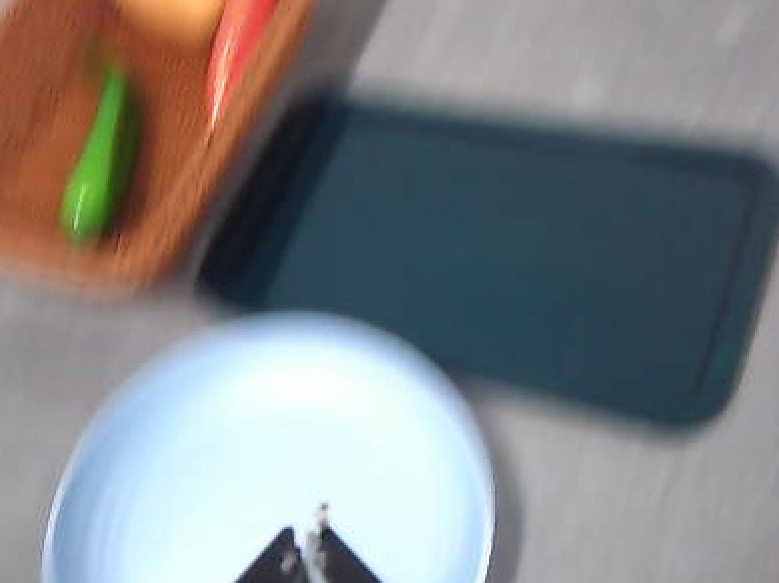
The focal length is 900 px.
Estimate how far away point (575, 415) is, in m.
0.401
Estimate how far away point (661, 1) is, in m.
0.506
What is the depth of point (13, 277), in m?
0.529
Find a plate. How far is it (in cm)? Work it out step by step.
Position in the image: (253, 461)
Edge pixels: (47, 531), (490, 461)
Apparent span = sqrt((490 - 47)**2 + (531 - 461)**2) = 448 px
Actual span ~ 20.6 cm
Depth = focal length * actual span / apparent span = 900 * 20.6 / 448 = 41.4 cm
